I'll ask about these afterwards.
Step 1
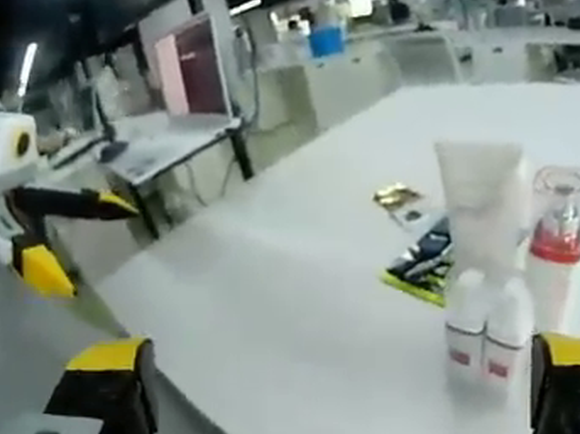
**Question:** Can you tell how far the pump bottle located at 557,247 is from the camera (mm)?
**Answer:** Looks like 173 millimetres.

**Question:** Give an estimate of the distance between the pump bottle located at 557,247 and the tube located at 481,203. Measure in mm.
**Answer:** It comes to 59 millimetres.

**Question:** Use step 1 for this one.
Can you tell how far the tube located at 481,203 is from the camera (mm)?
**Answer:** That's 206 millimetres.

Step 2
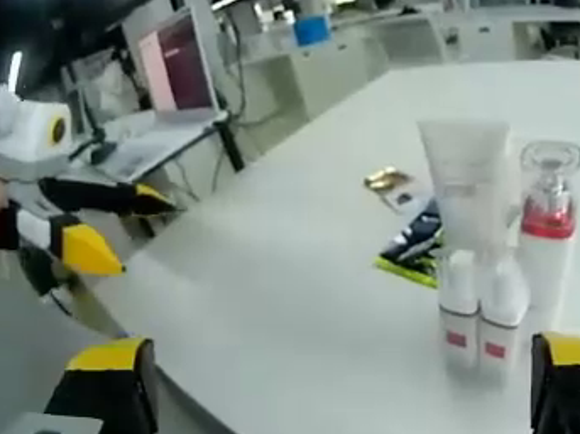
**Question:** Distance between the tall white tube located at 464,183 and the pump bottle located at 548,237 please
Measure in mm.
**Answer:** Around 66 millimetres.

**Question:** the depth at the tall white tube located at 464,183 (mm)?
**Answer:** It's 209 millimetres away.

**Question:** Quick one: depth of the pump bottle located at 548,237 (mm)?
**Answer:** Approximately 176 millimetres.

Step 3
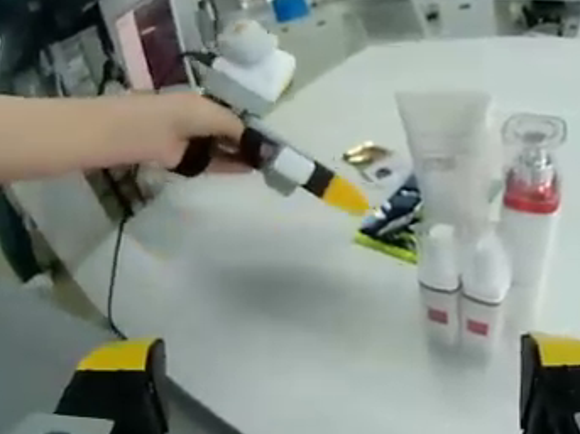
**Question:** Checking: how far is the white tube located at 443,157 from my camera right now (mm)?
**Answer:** 206 millimetres, roughly.

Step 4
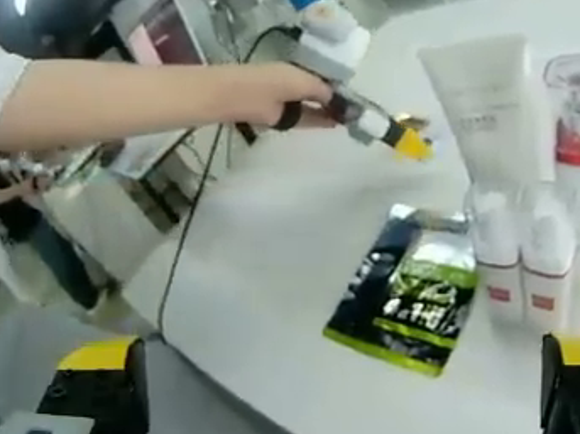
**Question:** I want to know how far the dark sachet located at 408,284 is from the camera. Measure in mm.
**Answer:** Approximately 294 millimetres.

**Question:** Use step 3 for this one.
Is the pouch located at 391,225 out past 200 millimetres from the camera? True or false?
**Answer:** True.

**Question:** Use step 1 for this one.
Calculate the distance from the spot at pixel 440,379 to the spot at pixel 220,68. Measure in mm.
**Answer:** That's roughly 659 millimetres.

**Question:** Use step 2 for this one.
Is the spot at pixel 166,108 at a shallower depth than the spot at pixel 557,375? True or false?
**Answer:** False.

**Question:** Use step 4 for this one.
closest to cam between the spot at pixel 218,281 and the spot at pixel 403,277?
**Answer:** The spot at pixel 403,277 is nearer.

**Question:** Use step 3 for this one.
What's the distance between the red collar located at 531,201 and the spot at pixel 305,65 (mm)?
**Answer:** I get 2904 millimetres.

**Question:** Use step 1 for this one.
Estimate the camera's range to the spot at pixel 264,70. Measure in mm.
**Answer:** Estimated at 3410 millimetres.

